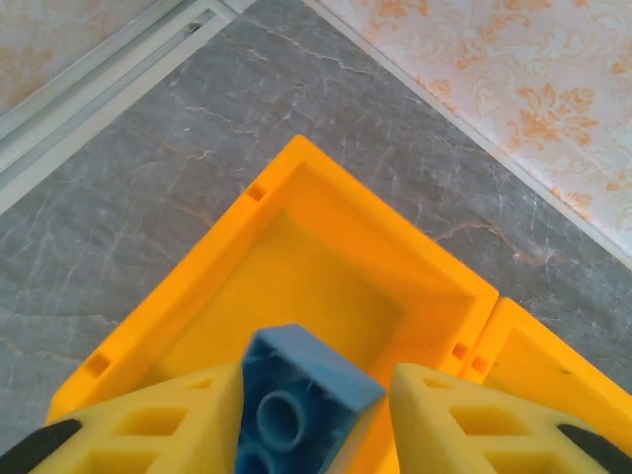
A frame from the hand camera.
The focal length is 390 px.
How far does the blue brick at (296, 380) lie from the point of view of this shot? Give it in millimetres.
Looks like 96 mm.
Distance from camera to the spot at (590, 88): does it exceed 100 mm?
Yes.
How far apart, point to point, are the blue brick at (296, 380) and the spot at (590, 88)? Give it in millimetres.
It comes to 261 mm.
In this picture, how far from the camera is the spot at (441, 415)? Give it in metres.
0.066 m, roughly.
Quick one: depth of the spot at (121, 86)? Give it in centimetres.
About 25.5 cm from the camera.
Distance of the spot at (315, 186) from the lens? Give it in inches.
Maybe 7.3 in.
